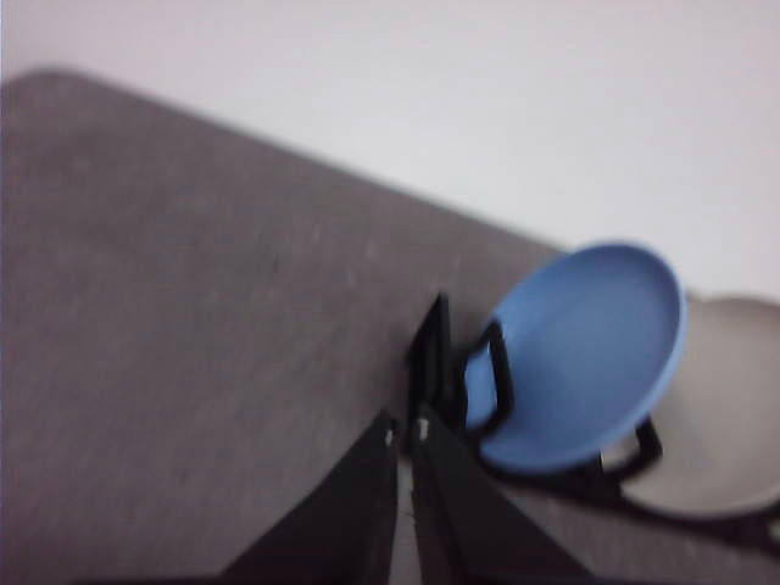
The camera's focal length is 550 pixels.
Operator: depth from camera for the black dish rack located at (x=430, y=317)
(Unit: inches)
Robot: 18.8 inches
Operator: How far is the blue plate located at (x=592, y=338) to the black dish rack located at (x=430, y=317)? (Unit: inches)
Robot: 5.2 inches
